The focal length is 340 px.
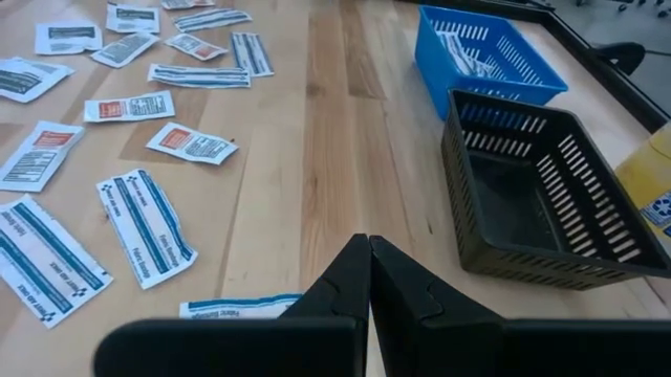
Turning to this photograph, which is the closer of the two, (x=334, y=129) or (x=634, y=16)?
(x=334, y=129)

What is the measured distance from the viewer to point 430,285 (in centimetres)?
7.1

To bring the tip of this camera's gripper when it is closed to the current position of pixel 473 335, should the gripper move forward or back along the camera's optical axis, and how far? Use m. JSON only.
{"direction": "back", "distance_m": 0.068}

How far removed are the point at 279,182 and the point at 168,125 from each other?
0.104m

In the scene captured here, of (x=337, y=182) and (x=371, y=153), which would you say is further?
(x=371, y=153)

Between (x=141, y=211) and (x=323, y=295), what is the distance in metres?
0.191

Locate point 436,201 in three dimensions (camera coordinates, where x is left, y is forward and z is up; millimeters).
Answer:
(-77, 263, -8)

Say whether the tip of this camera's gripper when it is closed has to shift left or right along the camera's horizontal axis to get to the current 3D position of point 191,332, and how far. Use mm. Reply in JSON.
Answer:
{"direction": "left", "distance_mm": 26}

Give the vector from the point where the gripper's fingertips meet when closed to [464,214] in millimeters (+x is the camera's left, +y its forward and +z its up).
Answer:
(-72, 110, 3)

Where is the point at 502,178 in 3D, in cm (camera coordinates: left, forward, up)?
(-14.3, 29.3, 1.0)

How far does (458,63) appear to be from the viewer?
0.367 metres

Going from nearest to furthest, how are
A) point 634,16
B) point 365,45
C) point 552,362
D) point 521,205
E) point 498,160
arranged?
point 552,362
point 521,205
point 498,160
point 365,45
point 634,16

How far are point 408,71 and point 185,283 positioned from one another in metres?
0.323

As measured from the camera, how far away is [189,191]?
231mm

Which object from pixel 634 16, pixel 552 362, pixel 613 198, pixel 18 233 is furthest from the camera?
pixel 634 16

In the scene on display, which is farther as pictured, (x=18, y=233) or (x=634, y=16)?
(x=634, y=16)

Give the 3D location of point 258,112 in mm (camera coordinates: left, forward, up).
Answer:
(68, 298, 68)

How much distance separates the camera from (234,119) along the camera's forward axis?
0.939ft

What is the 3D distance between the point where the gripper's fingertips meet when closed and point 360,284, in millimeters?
38

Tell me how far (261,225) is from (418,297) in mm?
169

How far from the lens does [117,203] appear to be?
215 mm

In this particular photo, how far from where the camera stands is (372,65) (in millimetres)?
387

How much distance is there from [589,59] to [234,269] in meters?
0.555

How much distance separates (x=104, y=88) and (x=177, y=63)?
7.0 cm

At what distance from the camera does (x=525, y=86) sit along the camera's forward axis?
0.292 meters

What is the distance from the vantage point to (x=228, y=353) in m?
0.036

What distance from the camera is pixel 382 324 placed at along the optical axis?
0.084 m
